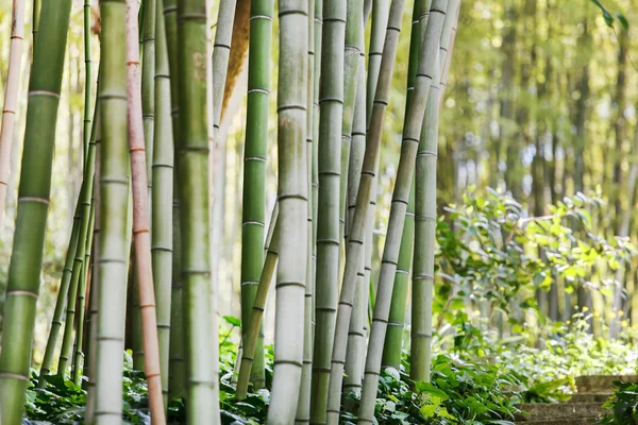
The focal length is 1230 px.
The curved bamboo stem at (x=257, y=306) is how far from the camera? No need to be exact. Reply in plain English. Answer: The camera is 4.6 metres from the curved bamboo stem at (x=257, y=306).
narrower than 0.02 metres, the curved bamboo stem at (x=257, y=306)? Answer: nope
